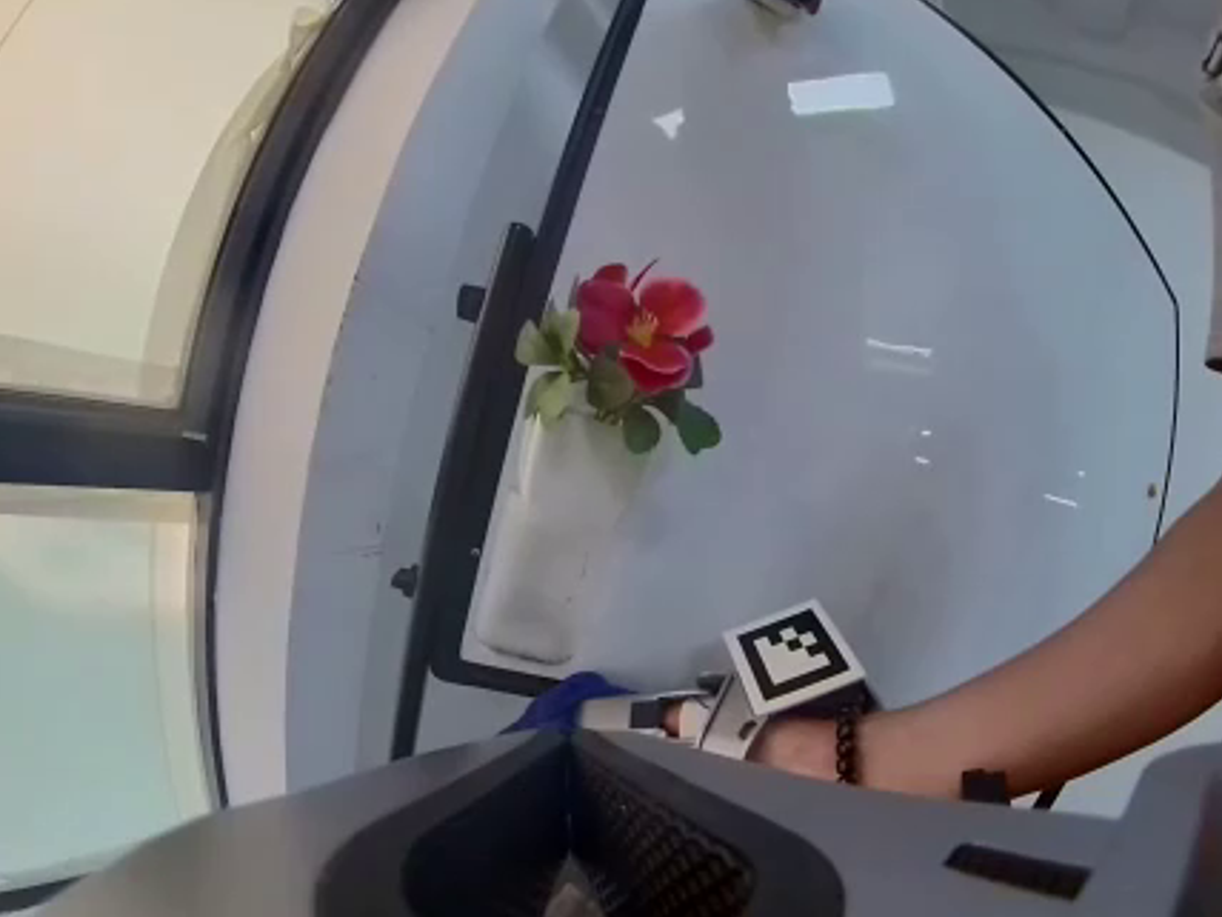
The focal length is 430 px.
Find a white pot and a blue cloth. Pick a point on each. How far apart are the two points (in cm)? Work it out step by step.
White pot: at (578, 478), depth ~ 22.9 cm
Blue cloth: at (555, 712), depth ~ 31.9 cm
Difference across the image ~ 17.5 cm
Depth difference = 31.9 - 22.9 = 9.0 cm
Total distance = sqrt(difference across the image**2 + depth difference**2) = sqrt(17.5**2 + 9.0**2) = 19.7 cm
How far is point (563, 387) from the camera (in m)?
0.19
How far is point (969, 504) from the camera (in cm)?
34.8
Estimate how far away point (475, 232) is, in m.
0.41
